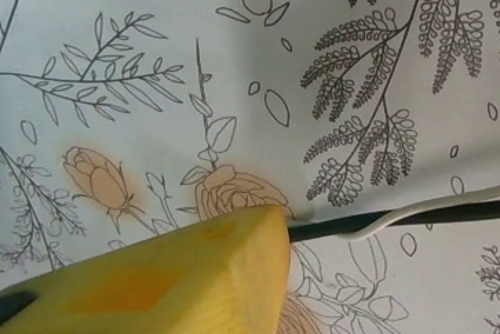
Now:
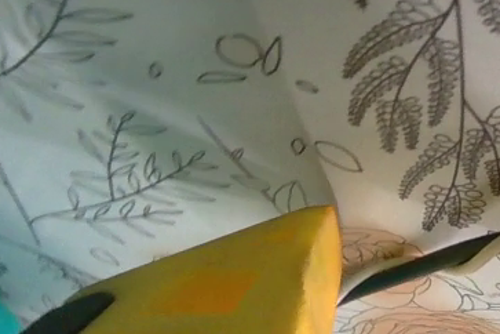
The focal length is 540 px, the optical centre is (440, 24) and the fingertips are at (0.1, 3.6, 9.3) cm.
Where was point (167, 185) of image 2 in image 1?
[133, 84]
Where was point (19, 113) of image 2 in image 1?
out of view
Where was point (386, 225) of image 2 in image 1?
[280, 182]
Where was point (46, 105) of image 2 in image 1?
out of view
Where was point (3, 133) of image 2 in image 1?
out of view
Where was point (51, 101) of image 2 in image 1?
out of view
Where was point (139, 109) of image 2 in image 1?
[158, 15]
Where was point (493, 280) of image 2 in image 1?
[336, 269]
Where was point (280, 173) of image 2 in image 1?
[227, 106]
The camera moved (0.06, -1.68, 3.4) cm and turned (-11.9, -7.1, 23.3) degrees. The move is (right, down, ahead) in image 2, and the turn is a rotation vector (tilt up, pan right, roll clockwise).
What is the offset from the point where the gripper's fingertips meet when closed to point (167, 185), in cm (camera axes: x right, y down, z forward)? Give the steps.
Same point in image 1: (133, 84)
Lens distortion: small
Corrected for the turn = (133, 84) rotated by (11.9, 7.1, -23.3) degrees = (243, 69)
Shift in y = 69 - 185 = -116 px
Pixels from centre = 69 - 24 = 45 px
Depth = (focal length * move down - pixels from centre * move ahead) / shift = (540 * (-1.68) - 45 * 3.4) / (-116) = (-907.2 - 153) / (-116) = -1060.2 / (-116) = 9.1 cm
Right of the camera = (x - centre x) * depth / focal length = (167 - 440) * 9.1 / 540 = -4.6 cm
Down from the camera = (y - centre y) * depth / focal length = (185 - 24) * 9.1 / 540 = 2.7 cm
Offset = (right, down, depth) - fingertips = (-4.6, 2.7, 9.1) - (0.1, 3.6, 9.3) = (-4.7, -0.9, -0.2) cm
Between the fingers? maybe
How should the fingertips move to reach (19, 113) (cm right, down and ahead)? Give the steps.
Same point in image 1: out of view, so can't triangulate
Estimated depth ~ 8.2 cm
Right of the camera = (x - centre x) * depth / focal length = (19 - 440) * 8.2 / 540 = -6.4 cm
Down from the camera = (y - centre y) * depth / focal length = (113 - 24) * 8.2 / 540 = 1.4 cm
Offset = (right, down, depth) - fingertips = (-6.4, 1.4, 8.2) - (0.1, 3.6, 9.3) = (-6.5, -2.2, -1.1) cm
Between the fingers? no
